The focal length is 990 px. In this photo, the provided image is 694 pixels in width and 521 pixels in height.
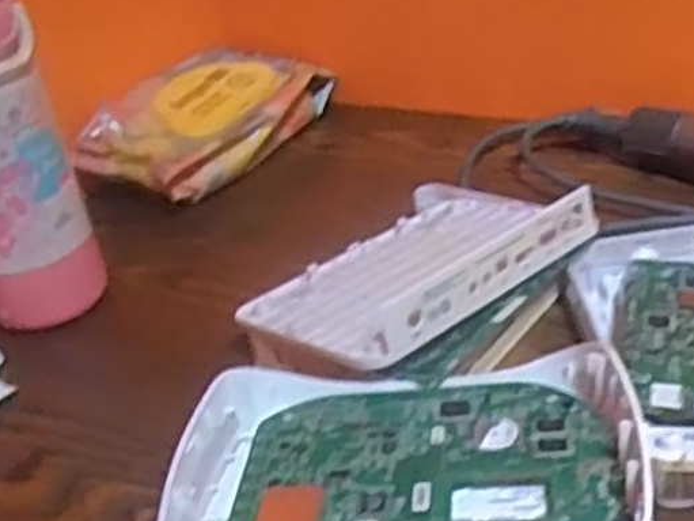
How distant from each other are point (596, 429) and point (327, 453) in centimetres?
11.1

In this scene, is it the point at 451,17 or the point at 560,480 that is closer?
the point at 560,480

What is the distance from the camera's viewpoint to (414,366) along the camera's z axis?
0.455 metres

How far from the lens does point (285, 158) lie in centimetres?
72.2

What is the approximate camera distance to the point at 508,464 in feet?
1.275

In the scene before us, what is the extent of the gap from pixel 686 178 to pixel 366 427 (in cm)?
29.8

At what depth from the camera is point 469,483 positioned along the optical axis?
0.387 m

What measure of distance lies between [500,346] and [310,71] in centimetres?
31.3

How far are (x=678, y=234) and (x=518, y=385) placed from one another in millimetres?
161

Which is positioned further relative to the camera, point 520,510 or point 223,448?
point 223,448

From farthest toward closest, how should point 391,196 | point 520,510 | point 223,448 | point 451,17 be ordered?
point 451,17
point 391,196
point 223,448
point 520,510

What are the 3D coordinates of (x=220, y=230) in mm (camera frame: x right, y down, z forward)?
(-84, -20, 667)

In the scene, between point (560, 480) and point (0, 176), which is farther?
point (0, 176)

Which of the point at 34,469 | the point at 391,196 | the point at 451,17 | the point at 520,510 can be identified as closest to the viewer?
the point at 520,510

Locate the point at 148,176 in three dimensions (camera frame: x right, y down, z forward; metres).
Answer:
(-0.126, -0.053, 0.642)

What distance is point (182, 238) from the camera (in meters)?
0.653

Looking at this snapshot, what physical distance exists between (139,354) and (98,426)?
0.055 meters

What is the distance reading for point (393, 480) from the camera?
0.390m

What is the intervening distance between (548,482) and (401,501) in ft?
0.187

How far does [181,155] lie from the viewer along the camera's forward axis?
64.5 centimetres

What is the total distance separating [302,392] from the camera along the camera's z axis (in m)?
0.448

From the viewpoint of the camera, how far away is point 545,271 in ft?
1.619

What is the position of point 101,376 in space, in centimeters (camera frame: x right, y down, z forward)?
(-12.7, 6.0, 52.5)
